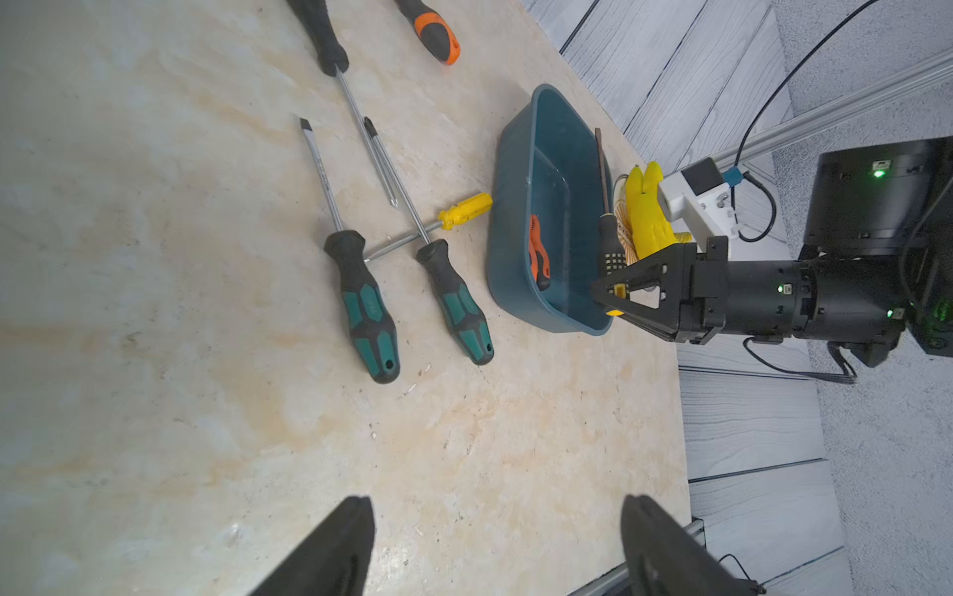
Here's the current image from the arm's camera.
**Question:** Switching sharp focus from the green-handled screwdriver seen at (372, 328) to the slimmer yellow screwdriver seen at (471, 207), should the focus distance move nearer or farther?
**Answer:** Farther.

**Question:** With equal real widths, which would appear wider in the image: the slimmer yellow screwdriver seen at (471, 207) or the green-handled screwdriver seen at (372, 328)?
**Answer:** The green-handled screwdriver.

